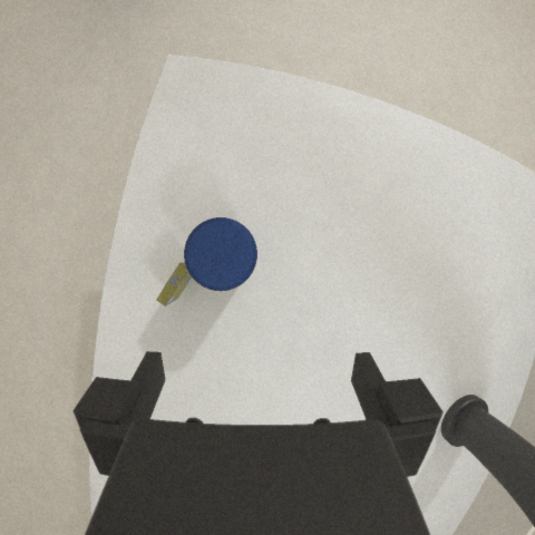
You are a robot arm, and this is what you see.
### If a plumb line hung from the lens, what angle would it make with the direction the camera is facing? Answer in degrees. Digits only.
4

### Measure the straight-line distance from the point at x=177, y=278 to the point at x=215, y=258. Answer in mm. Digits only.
74

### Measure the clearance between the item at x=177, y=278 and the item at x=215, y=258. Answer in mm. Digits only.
8

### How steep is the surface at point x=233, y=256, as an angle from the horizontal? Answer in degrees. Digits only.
0

